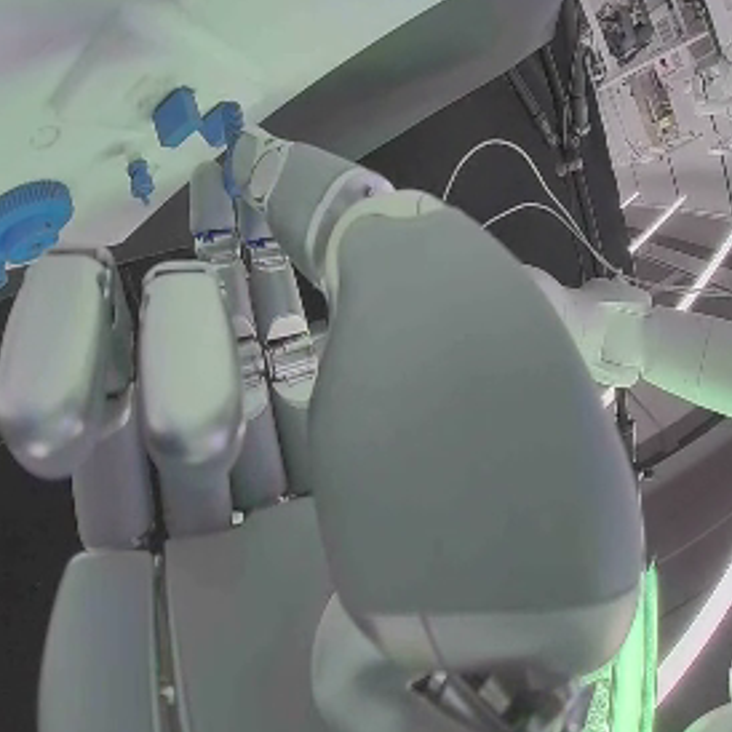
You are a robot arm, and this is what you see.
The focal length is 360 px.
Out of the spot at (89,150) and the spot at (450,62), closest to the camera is the spot at (89,150).
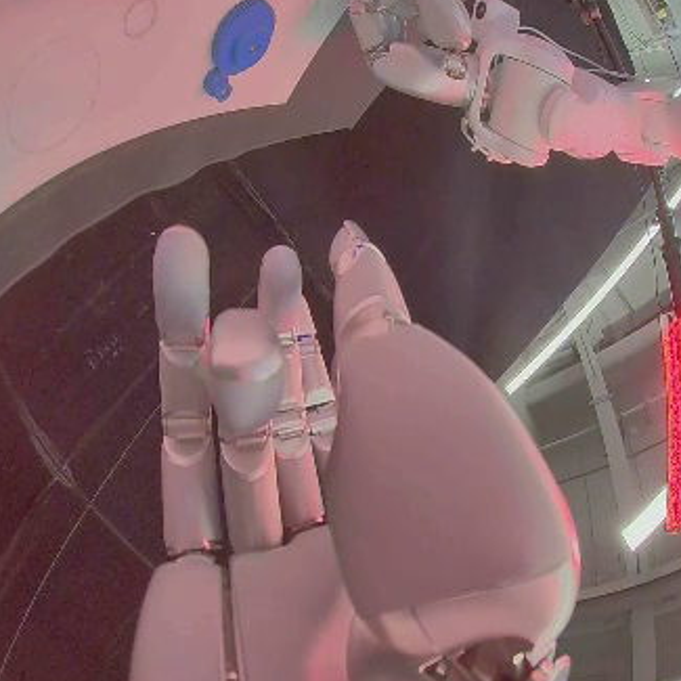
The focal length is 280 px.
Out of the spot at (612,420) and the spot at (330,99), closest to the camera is the spot at (330,99).
